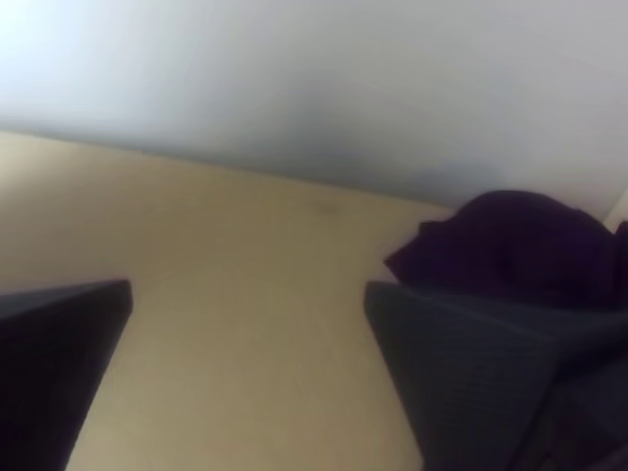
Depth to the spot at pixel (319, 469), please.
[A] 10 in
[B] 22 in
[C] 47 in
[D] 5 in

[A]

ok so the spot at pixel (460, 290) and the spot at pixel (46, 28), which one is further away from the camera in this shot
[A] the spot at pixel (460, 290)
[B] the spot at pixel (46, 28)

[B]

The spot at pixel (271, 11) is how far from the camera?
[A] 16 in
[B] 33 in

[A]

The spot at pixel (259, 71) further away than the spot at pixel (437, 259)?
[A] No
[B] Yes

[B]

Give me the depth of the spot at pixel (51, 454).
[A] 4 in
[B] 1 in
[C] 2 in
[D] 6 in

[C]

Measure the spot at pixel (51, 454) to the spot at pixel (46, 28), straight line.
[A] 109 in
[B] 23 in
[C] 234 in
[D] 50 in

[B]

